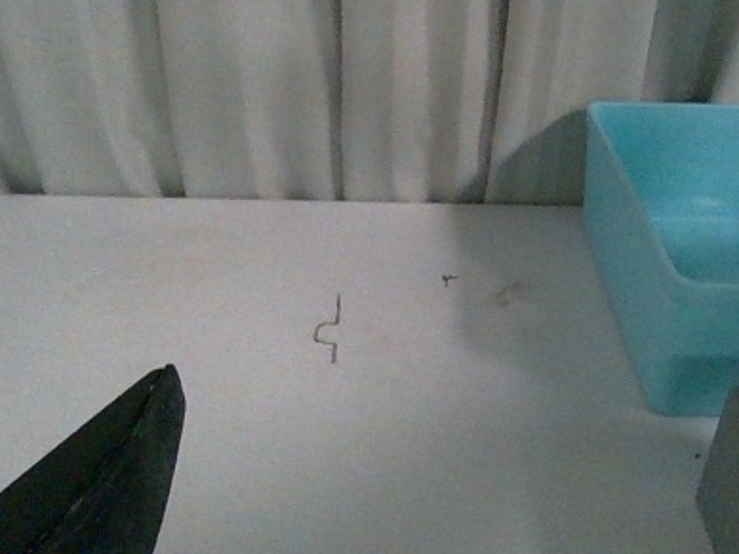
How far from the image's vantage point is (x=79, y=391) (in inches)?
18.73

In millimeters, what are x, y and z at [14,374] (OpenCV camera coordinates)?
(-221, 60, 489)

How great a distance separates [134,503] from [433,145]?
0.540 meters

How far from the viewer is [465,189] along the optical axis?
0.635 m

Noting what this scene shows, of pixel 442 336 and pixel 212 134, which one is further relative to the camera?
pixel 212 134

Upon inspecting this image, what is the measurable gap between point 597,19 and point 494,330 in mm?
234

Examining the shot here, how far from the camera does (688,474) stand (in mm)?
411

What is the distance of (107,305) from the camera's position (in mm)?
540

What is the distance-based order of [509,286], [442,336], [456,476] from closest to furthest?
[456,476]
[442,336]
[509,286]

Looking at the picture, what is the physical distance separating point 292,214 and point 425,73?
16.3 cm

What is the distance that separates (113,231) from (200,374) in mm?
191

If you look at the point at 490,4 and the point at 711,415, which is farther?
the point at 490,4

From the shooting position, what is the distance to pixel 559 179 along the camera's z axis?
24.40 inches

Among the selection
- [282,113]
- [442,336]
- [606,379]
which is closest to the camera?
[606,379]

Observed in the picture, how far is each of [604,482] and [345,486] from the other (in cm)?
13.8

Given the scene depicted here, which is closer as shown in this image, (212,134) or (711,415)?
(711,415)

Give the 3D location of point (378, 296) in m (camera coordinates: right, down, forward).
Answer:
(0.007, 0.013, 0.545)

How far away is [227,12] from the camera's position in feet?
1.771

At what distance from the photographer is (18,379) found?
485mm

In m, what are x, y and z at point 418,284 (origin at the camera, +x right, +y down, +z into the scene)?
(0.036, 0.005, 0.554)

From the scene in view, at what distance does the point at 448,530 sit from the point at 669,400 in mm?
151

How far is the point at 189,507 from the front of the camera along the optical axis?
405mm

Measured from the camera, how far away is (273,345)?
0.505 meters
